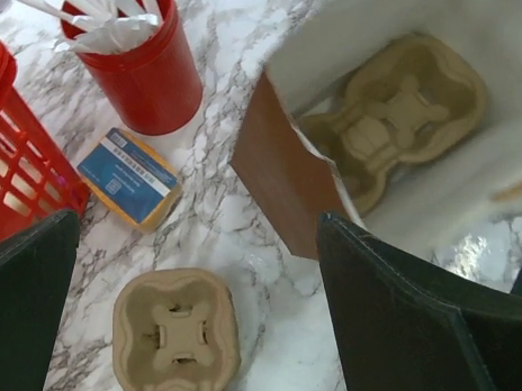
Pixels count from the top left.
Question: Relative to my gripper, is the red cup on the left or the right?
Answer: Confirmed: left.

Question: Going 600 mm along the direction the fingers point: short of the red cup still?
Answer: No

